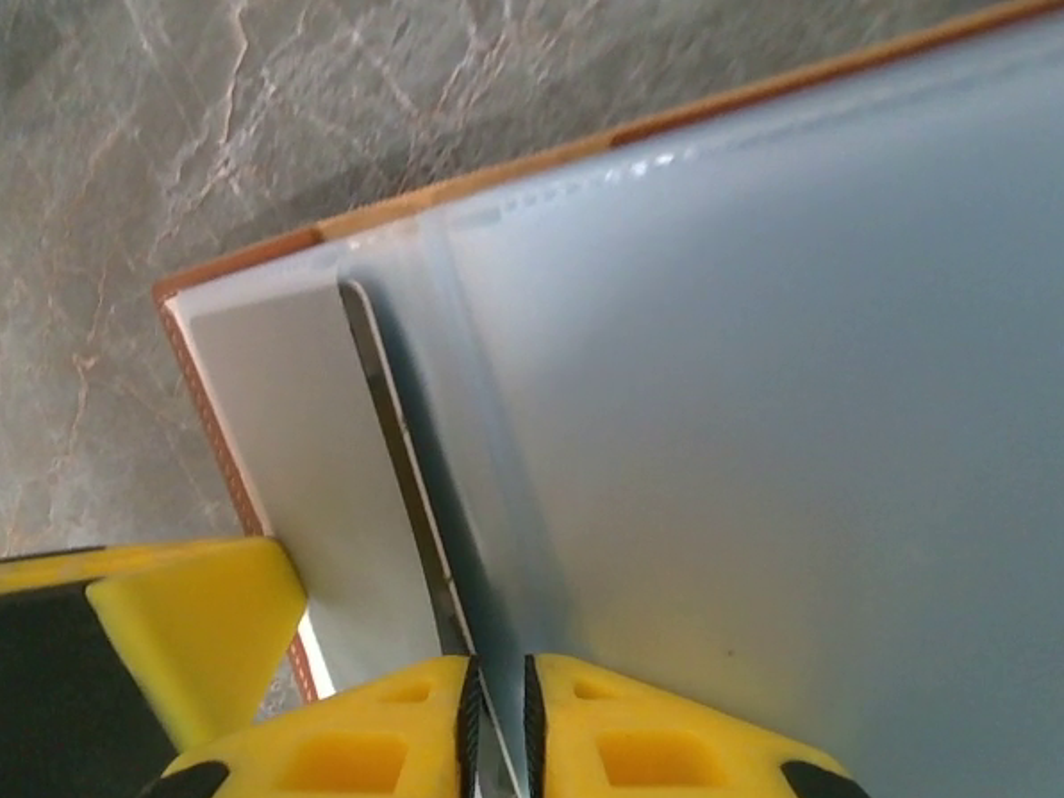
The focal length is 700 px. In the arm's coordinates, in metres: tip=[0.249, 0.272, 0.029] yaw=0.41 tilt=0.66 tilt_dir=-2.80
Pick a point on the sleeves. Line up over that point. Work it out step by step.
Sleeves: pixel (761, 429)
Going straight down, the gripper lands at: (524, 664)
Gap right in the image ≈ 0.027 m
Gap up in the image ≈ 0.043 m
Image right, in the arm's axes = (cos(yaw), sin(yaw)) = (cos(0.41), sin(0.41)) = (0.917, 0.399)
Image up, in the arm's axes = (-sin(yaw), cos(yaw)) = (-0.399, 0.917)
Move = gap right × image right + gap up × image up = 0.027 × (0.917, 0.399) + 0.043 × (-0.399, 0.917) = (0.008, 0.050) m
Target = tip + move = (0.249, 0.272) + (0.008, 0.050) = (0.257, 0.322) m
Distance to move = √(0.008² + 0.050²) = 0.051 m
Lined up before the move (within 0.02 m)? 0.051 ≥ 0.02, so no
